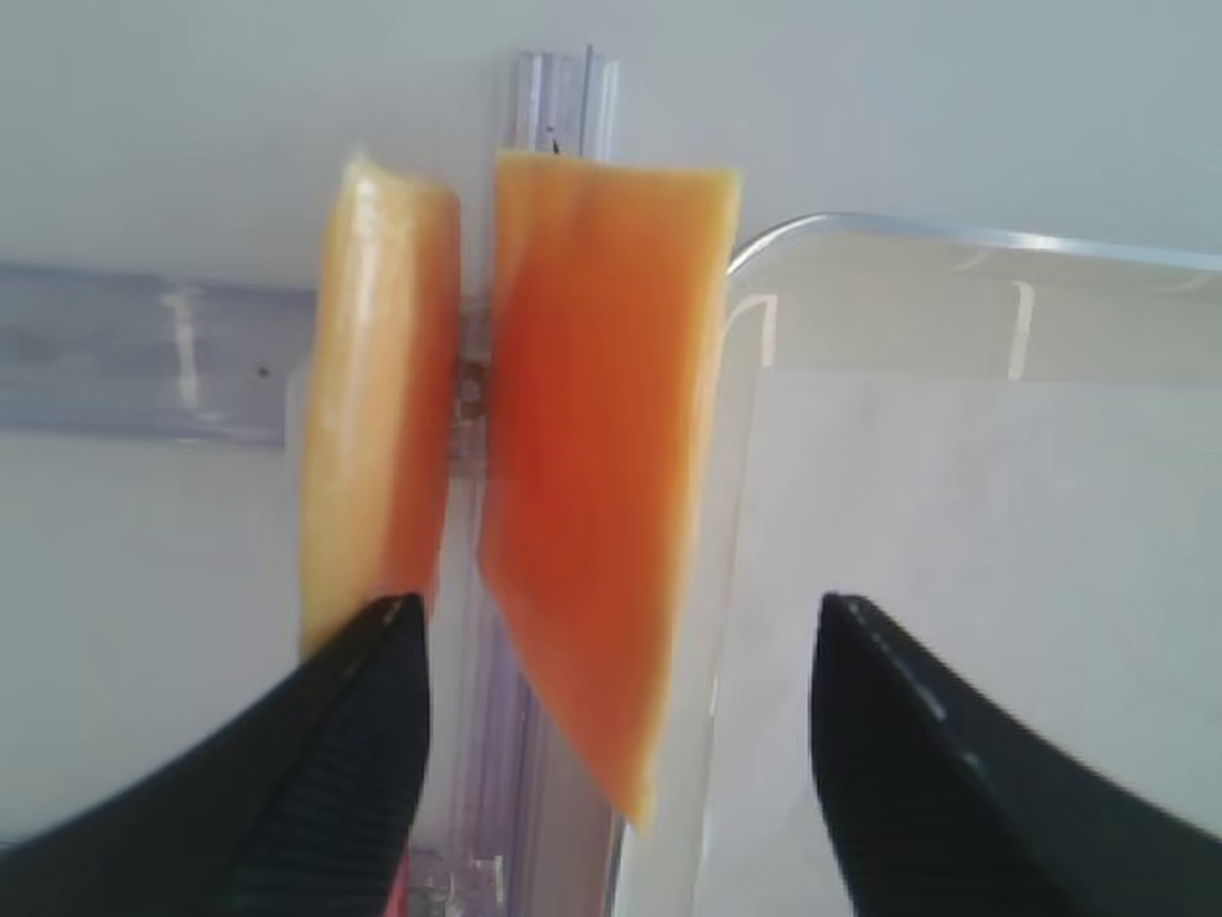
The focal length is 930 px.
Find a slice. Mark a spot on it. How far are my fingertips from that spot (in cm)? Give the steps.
Where the fingertips would meet: pixel (621, 634), depth ≈ 12.1 cm
Slice: pixel (613, 256), depth ≈ 12.8 cm
Forward = object depth − fingertip depth = 12.8 − 12.1 = 0.7 cm
Right of the fingertips ≈ -0.1 cm
Down from the fingertips ≈ -5.0 cm
Straight-line distance = √(forward² + right² + down²) = √(0.7² + (-0.1)² + (-5.0)²) = 5.0 cm
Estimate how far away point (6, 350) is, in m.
0.194
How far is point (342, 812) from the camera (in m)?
0.088
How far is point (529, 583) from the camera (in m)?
0.157
